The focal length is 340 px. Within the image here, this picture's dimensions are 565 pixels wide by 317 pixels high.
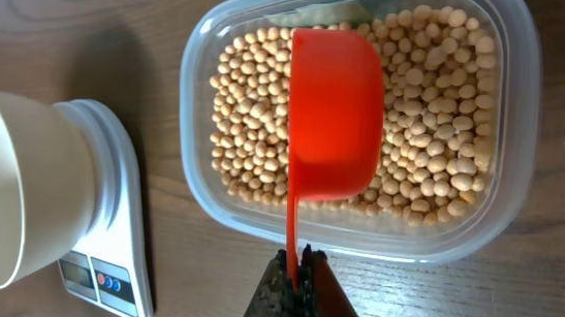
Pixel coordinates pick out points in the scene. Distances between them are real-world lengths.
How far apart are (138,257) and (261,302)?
285 mm

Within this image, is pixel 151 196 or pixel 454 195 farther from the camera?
pixel 151 196

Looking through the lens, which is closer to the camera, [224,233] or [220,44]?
[220,44]

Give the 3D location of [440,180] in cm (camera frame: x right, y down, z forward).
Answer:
(6.6, 0.9, 13.8)

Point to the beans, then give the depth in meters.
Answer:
(431, 93), 0.139 meters

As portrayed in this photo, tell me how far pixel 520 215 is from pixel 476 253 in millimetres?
30

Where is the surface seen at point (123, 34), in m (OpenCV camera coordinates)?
(-0.152, -0.118, 0.323)

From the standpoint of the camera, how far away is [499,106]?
0.12 meters

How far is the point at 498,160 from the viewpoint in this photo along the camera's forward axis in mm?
119

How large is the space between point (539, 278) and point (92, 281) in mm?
397

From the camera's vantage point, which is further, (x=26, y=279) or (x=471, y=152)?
(x=26, y=279)

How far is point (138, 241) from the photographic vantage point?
1.041ft

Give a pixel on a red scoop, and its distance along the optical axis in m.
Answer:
[335, 114], 0.095 m

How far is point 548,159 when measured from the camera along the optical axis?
0.525 ft

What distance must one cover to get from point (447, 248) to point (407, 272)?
0.286 ft

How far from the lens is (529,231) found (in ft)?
0.55

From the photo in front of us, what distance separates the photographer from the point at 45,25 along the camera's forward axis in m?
0.40

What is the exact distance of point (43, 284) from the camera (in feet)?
1.51

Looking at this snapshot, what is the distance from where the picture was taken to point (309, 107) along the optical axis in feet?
0.31
